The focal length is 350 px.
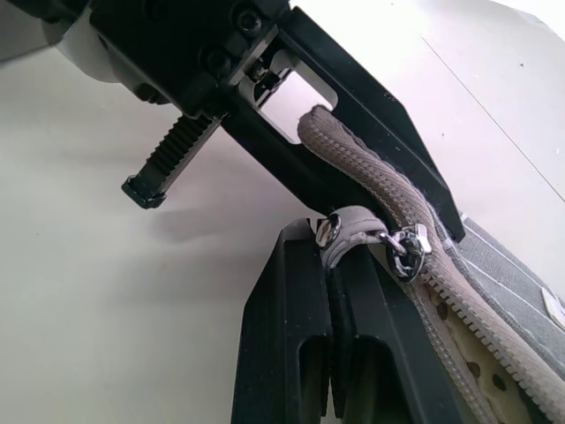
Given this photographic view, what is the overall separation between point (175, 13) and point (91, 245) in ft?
0.251

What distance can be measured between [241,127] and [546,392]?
8.9cm

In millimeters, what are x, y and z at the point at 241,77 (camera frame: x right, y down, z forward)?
(-10, -35, 91)

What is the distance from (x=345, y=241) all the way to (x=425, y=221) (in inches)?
0.72

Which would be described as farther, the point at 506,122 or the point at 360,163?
the point at 506,122

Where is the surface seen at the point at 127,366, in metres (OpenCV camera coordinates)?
(-0.042, 0.043, 0.096)

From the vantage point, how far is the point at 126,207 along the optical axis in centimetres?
12.5

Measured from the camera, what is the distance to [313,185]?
88mm

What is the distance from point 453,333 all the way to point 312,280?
3.7cm

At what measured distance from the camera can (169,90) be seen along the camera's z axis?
82 mm

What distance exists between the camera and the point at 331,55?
9.0 cm

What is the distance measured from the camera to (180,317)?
0.351 ft

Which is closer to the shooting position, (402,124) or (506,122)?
(402,124)

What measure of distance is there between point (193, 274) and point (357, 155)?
68mm

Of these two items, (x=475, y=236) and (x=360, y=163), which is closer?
(x=360, y=163)

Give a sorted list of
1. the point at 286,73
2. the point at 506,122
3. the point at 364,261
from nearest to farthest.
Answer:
the point at 364,261, the point at 286,73, the point at 506,122

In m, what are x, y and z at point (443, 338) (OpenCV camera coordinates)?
(0.035, 0.027, 0.075)

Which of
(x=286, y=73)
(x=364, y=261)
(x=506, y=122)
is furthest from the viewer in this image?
(x=506, y=122)

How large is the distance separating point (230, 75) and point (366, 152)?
0.121ft

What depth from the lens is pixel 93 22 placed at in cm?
7.6

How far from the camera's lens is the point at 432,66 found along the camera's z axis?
327 mm

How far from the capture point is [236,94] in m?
0.089

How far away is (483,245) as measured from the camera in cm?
10.9
